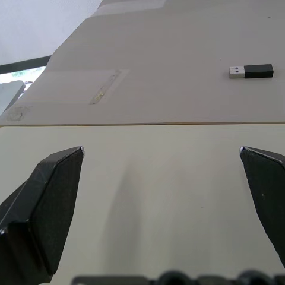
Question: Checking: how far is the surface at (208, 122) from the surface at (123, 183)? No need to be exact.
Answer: Around 8 cm.

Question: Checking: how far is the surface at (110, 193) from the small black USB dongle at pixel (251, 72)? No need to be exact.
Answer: Around 16 cm.

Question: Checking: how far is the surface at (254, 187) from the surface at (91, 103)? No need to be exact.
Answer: Around 18 cm.

